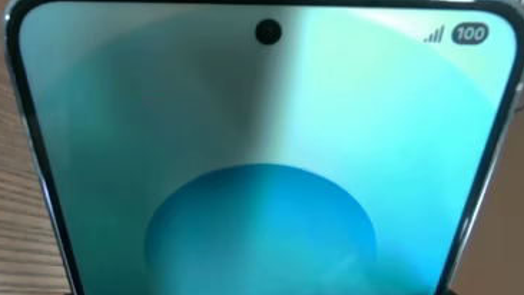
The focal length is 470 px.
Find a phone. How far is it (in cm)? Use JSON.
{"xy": [267, 115], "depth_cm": 6.8}
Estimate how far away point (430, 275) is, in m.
0.083
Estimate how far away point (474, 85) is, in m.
0.066
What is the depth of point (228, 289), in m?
0.085
